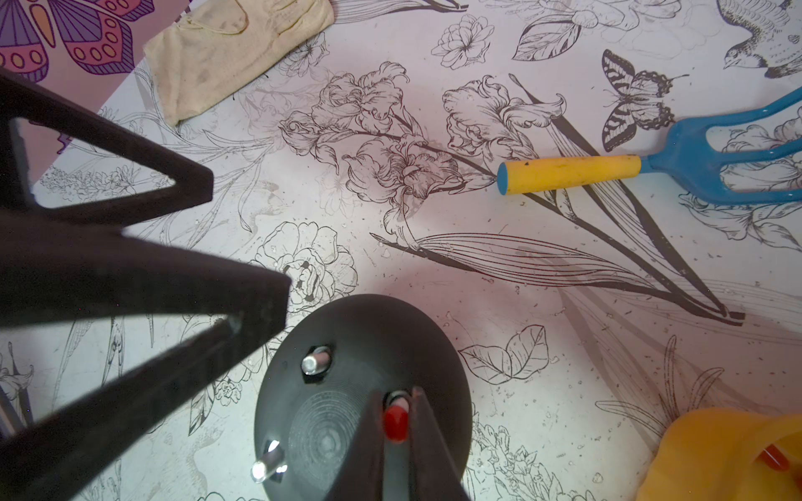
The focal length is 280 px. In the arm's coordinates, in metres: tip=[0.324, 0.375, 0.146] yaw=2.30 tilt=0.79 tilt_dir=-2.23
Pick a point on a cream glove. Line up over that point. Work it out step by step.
Cream glove: at (227, 42)
Spot straight below the gripper: (398, 403)
Error right in the picture ≈ -0.223 m
Error up in the picture ≈ 0.334 m
Picture right, in the arm's axes = (cos(yaw), sin(yaw)) = (cos(2.30), sin(2.30)) = (-0.666, 0.746)
Picture up, in the arm's axes = (-sin(yaw), cos(yaw)) = (-0.746, -0.666)
Move = error right × picture right + error up × picture up = -0.223 × (-0.666, 0.746) + 0.334 × (-0.746, -0.666) = (-0.101, -0.389) m
Target = tip + move = (0.324, 0.375) + (-0.101, -0.389) = (0.223, -0.014) m
Length of the move = √((-0.101)² + (-0.389)²) = 0.402 m
Lined up already (within 0.02 m)? 0.402 ≥ 0.02, so no
